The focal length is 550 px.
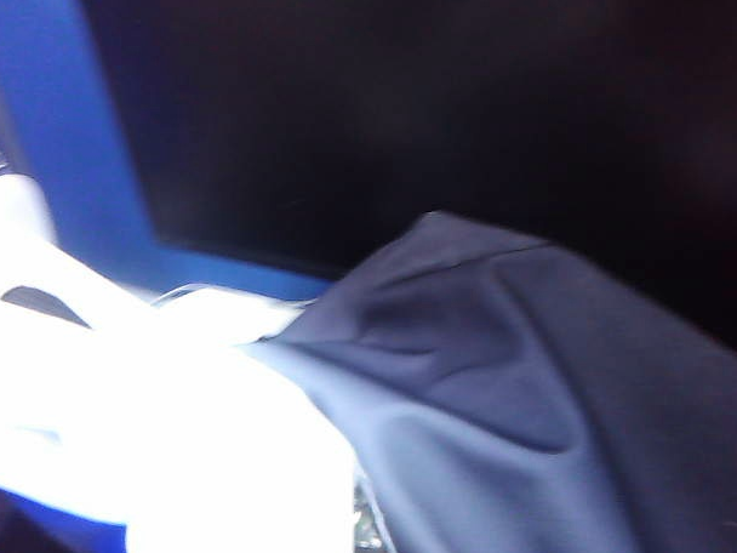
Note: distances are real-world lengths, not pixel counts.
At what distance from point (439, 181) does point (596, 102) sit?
0.089 metres

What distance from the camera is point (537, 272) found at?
28.2 centimetres

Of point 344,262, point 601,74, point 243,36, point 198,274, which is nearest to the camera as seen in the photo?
point 601,74

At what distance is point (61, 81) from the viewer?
2.059ft

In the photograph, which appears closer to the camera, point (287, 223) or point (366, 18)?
point (366, 18)

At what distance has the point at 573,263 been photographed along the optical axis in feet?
0.927

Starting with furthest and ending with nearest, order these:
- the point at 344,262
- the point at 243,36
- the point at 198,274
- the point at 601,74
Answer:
the point at 198,274 → the point at 344,262 → the point at 243,36 → the point at 601,74

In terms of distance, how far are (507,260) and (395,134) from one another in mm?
92

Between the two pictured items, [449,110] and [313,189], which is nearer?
[449,110]

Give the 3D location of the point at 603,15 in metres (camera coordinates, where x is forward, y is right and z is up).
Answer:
(0.231, 0.098, 0.110)

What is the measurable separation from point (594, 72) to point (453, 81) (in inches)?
2.56

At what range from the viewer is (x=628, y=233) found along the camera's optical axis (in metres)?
0.275

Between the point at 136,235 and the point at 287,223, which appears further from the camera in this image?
the point at 136,235

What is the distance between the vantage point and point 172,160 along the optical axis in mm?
395

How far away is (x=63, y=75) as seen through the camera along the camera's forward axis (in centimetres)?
62.1

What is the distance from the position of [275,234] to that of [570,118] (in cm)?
21.2

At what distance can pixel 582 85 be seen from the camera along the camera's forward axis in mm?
248

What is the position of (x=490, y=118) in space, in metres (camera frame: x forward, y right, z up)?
(0.274, 0.061, 0.079)

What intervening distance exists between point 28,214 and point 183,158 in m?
0.215

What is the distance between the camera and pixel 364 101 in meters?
0.300

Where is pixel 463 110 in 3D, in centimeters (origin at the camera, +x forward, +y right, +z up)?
(27.8, 4.8, 8.4)

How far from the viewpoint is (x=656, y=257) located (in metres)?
0.276

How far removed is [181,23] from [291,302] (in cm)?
33.7
